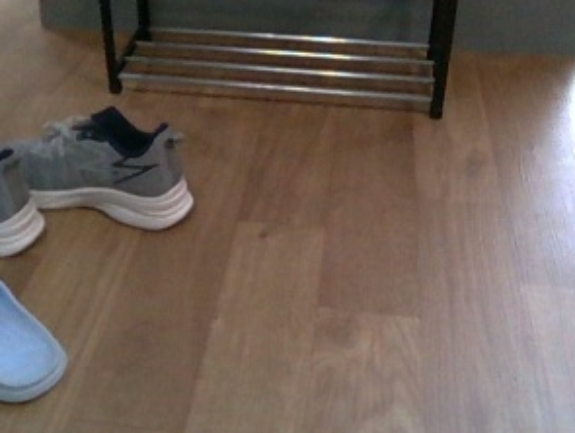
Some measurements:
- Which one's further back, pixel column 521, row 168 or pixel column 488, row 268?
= pixel column 521, row 168
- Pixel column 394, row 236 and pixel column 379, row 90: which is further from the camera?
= pixel column 379, row 90
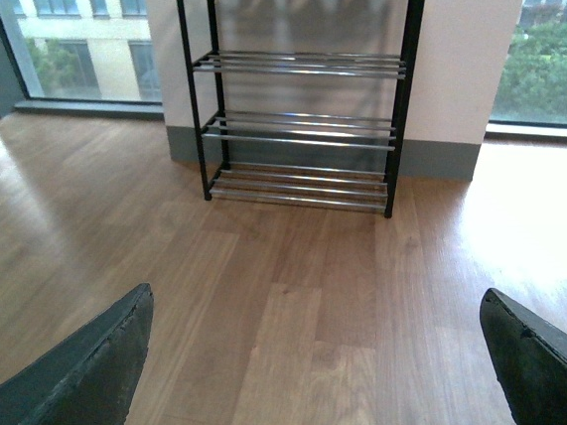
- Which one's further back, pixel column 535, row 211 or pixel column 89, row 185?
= pixel column 89, row 185
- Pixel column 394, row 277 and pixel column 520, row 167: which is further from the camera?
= pixel column 520, row 167
